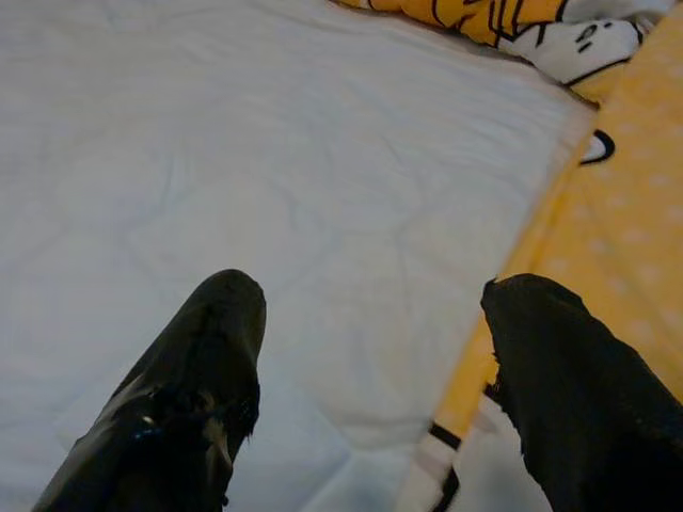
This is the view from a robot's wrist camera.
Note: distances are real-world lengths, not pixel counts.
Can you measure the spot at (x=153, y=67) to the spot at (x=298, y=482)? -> around 458 mm
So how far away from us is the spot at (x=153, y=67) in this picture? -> around 476 mm
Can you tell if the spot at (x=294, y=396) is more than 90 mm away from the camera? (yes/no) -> yes
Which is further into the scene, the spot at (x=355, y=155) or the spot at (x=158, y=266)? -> the spot at (x=355, y=155)
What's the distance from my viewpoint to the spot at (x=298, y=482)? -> around 207 mm
